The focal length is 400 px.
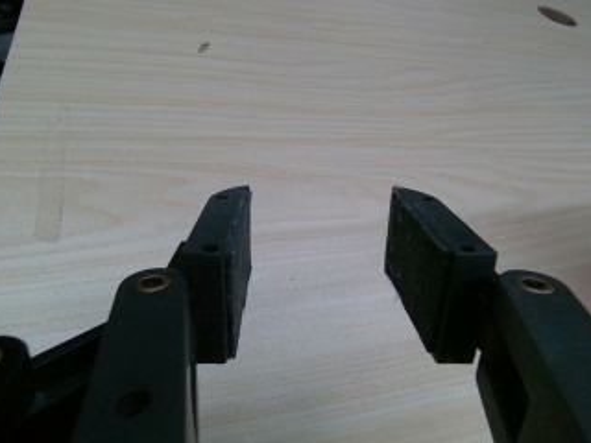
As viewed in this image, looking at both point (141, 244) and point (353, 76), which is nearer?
point (141, 244)

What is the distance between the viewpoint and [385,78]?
0.977 ft

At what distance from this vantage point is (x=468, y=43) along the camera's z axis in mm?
373

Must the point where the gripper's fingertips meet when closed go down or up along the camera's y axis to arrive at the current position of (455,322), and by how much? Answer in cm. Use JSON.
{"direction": "down", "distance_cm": 1.9}

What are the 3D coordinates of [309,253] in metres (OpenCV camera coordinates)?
(0.006, 0.015, 0.185)

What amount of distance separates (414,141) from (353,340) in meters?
0.147

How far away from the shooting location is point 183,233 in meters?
0.177

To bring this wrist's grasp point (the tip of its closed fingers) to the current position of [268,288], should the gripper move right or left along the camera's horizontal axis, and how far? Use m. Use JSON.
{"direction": "left", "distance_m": 0.021}

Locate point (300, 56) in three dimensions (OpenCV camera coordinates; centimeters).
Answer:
(0.3, -12.0, 29.0)

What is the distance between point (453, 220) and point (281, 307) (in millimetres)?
93

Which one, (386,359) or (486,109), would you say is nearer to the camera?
(386,359)

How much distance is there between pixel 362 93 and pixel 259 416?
21.8 centimetres

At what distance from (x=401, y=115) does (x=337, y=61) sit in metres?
0.067

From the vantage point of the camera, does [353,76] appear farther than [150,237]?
Yes

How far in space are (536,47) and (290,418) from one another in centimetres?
44.1

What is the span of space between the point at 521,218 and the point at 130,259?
0.213 meters

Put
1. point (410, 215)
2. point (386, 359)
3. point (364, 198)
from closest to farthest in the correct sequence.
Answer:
point (410, 215)
point (386, 359)
point (364, 198)

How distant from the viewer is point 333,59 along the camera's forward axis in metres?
0.297

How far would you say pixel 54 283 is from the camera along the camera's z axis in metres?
0.151

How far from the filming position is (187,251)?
78 millimetres

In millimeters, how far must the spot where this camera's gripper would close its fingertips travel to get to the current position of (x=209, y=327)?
45

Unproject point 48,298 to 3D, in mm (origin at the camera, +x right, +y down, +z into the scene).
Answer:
(-92, 28, 147)

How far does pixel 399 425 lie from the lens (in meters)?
0.145

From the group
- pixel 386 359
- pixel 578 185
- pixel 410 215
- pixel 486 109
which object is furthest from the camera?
pixel 486 109

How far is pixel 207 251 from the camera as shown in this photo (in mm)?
80

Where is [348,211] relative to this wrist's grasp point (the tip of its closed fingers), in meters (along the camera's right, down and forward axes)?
(0.018, -0.007, 0.095)

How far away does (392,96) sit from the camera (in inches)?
11.19
